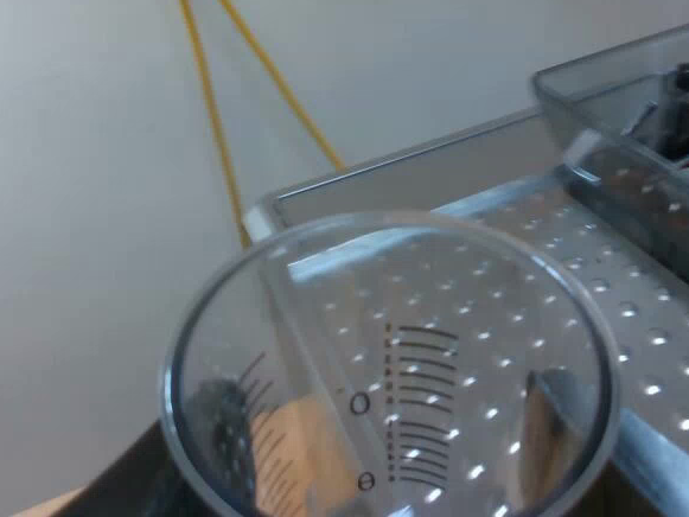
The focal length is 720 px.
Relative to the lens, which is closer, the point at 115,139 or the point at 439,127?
the point at 115,139

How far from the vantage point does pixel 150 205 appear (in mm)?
1026

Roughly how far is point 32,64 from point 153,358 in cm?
49.3

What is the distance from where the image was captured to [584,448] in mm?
90

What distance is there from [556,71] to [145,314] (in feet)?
2.920

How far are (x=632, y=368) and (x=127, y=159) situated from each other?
837 millimetres

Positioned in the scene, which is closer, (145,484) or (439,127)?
(145,484)

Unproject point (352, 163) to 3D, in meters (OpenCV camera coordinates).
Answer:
(0.013, -0.150, 1.130)

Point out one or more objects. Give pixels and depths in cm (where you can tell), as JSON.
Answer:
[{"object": "hopper", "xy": [639, 108], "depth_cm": 35.8}, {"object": "glass", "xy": [390, 323]}]

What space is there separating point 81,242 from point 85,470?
0.454 meters

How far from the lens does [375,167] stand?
40.5 centimetres

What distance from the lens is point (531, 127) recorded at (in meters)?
0.414

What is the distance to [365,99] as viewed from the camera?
3.548 feet

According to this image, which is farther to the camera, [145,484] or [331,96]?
[331,96]

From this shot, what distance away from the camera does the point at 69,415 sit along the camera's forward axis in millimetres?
1166

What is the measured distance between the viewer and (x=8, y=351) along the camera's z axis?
105.9 cm

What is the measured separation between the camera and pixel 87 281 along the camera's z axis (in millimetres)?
1048

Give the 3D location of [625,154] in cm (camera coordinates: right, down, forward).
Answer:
(11.9, -4.4, 30.4)
